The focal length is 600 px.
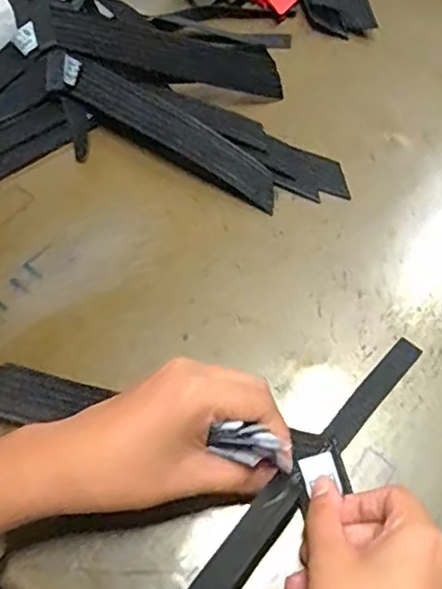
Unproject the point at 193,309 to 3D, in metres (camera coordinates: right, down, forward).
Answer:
(-0.017, 0.009, 0.401)

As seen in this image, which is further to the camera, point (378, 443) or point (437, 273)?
point (437, 273)

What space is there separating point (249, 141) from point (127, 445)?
0.257 meters

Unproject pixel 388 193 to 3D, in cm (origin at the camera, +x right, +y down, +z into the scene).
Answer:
(12.7, -7.6, 44.0)

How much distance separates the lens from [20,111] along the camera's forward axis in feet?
1.575

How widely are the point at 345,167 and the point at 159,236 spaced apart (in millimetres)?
151

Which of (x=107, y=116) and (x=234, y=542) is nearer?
(x=234, y=542)

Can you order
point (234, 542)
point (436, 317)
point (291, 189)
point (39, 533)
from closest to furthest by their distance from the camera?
point (234, 542), point (39, 533), point (436, 317), point (291, 189)

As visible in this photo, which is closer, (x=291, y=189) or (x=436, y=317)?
(x=436, y=317)

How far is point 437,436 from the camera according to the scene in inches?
14.20

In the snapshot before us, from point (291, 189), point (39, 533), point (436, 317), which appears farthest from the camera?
point (291, 189)

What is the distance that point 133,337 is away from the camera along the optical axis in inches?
15.62

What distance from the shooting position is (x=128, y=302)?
0.409 metres

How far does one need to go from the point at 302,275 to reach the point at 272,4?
0.940 feet

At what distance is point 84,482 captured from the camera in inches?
12.01

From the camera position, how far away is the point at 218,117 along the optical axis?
469 millimetres

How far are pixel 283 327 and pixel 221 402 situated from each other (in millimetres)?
96

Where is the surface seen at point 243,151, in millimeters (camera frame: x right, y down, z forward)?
(18, -111, 457)

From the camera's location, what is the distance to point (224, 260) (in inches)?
16.35

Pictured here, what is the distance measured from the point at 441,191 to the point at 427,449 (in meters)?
0.192

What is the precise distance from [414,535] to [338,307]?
15.6 centimetres

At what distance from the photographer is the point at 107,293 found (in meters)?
0.414

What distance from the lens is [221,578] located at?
1.025ft
